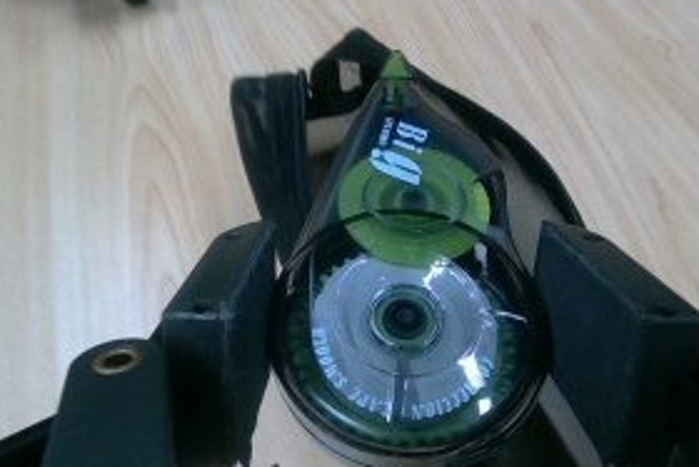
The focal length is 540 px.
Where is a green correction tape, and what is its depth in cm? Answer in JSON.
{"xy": [408, 343], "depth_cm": 8.3}
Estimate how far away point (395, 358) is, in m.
0.083
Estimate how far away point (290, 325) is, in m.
0.088
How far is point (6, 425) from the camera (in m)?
0.198
